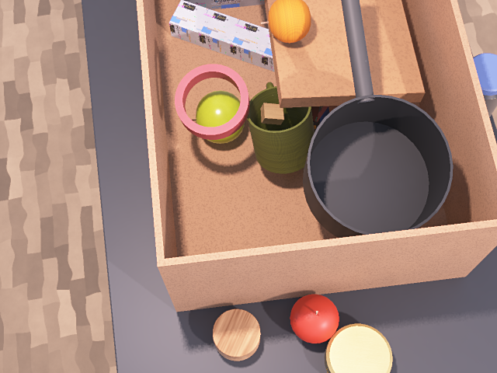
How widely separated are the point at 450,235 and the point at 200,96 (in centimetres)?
46.4

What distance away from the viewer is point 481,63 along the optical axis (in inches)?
40.35

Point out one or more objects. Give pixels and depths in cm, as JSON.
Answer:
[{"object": "block", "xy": [272, 113], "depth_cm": 100.7}]

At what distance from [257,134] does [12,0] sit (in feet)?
4.322

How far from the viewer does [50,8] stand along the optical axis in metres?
2.021

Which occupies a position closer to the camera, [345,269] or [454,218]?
[345,269]

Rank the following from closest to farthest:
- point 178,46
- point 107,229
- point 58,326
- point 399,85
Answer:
point 399,85 → point 107,229 → point 178,46 → point 58,326

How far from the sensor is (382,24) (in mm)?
1023

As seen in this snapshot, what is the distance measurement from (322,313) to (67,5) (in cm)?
138.8

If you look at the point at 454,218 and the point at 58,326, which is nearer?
the point at 454,218

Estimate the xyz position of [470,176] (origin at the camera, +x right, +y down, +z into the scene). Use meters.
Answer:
(0.279, -0.013, 0.937)

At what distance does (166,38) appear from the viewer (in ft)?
3.839

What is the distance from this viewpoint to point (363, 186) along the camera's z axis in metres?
0.953

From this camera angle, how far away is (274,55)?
0.992 metres

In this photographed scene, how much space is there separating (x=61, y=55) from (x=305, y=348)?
1261 millimetres

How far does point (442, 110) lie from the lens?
3.341 ft

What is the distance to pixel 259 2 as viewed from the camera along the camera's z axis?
1188mm

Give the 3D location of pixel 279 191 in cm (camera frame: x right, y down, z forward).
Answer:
(4.4, 0.7, 107.2)
